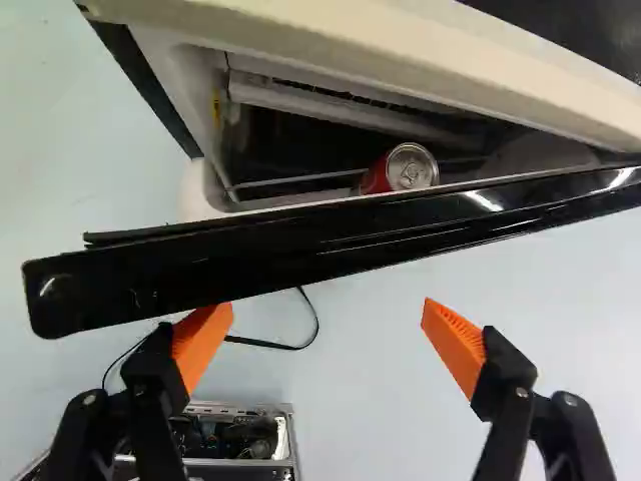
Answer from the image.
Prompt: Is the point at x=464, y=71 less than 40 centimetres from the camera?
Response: yes

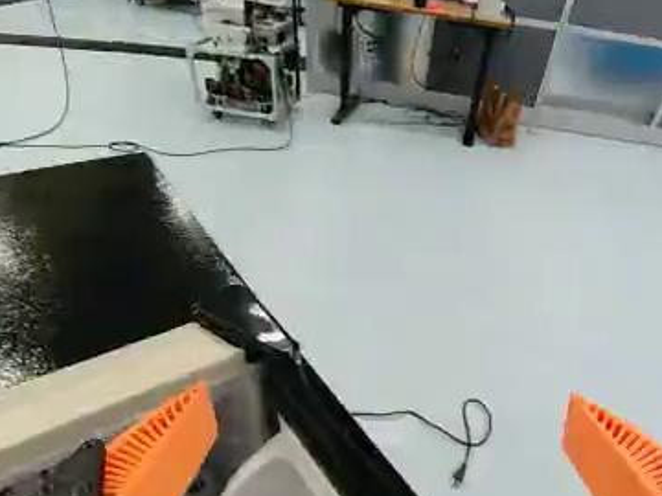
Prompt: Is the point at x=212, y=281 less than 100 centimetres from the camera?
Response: yes

